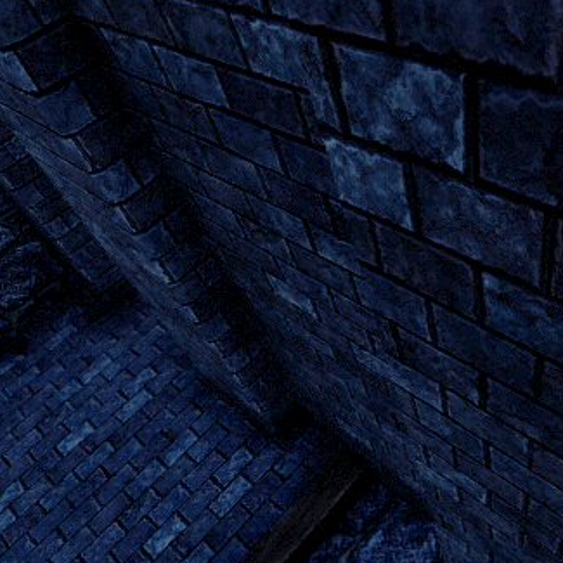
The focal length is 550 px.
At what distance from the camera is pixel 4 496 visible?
5217mm

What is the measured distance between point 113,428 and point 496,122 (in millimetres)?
5177

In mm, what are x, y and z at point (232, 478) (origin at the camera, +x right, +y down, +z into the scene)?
(-388, 1662, 4567)

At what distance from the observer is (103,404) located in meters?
5.61

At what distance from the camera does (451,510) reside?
229 cm

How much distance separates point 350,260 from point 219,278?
1.58 m

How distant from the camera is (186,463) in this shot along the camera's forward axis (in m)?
4.83

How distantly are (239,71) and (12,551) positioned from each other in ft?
15.1

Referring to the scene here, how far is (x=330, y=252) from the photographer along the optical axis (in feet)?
7.29

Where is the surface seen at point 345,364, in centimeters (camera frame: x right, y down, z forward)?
(36, 46, 300)

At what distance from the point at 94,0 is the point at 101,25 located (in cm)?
11

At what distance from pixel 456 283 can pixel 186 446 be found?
168 inches

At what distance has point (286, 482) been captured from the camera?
438 centimetres

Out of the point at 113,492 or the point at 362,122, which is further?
the point at 113,492

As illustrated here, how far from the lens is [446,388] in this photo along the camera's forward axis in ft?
4.94

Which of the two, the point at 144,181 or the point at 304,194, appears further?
the point at 144,181

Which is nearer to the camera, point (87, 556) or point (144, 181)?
point (144, 181)

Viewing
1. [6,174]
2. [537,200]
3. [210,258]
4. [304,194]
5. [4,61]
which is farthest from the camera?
[6,174]

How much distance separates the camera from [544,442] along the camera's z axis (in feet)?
4.17

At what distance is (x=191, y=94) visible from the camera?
224cm

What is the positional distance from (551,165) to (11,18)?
91.6 inches

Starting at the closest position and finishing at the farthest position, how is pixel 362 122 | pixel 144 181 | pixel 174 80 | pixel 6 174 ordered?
1. pixel 362 122
2. pixel 174 80
3. pixel 144 181
4. pixel 6 174

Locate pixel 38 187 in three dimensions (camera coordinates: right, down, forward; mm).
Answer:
(-2069, -757, 5594)
